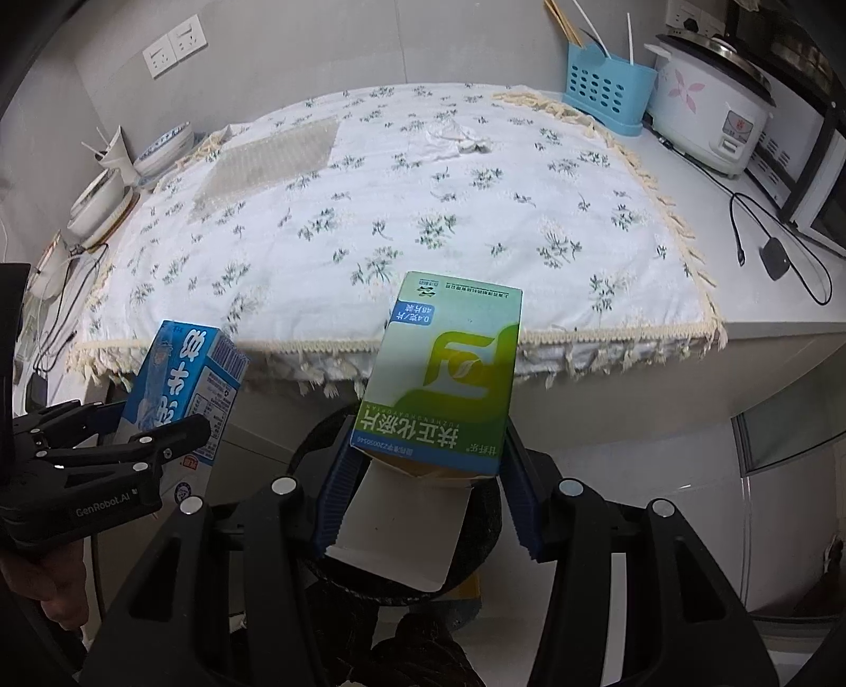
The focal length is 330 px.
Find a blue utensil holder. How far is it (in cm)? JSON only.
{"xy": [606, 95], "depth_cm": 36.0}
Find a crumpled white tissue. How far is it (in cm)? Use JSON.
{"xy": [450, 140], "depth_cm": 33.5}
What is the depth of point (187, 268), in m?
0.30
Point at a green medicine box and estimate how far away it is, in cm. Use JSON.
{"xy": [450, 375], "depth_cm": 10.8}
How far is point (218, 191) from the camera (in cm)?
37.1
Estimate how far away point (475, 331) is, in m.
0.12
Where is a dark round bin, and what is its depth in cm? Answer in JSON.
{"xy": [476, 534], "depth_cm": 37.7}
